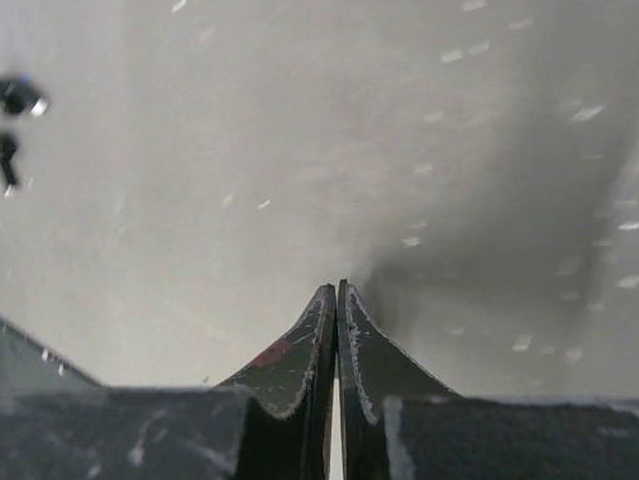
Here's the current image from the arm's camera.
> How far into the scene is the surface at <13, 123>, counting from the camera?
approximately 25.0 cm
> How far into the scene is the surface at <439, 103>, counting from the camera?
approximately 12.7 cm
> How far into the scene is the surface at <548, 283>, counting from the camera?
approximately 12.5 cm
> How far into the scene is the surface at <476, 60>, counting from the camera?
approximately 11.9 cm
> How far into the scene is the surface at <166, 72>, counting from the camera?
approximately 18.1 cm
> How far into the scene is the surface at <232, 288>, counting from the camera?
approximately 19.3 cm
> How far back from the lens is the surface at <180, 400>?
approximately 3.5 cm
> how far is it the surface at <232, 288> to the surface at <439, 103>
approximately 10.7 cm
